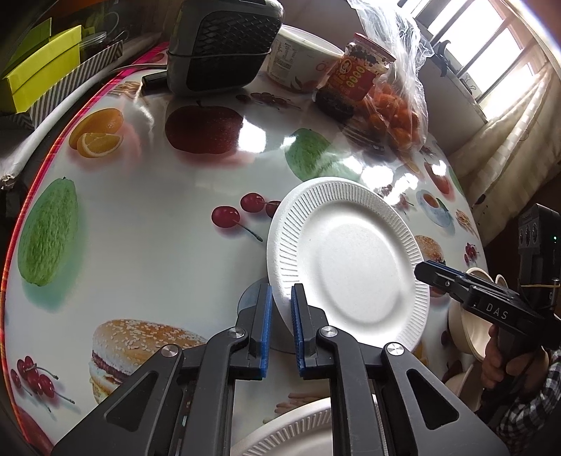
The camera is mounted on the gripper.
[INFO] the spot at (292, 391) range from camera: 0.119 metres
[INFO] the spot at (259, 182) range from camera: 0.177 metres
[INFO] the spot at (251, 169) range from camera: 0.179 metres
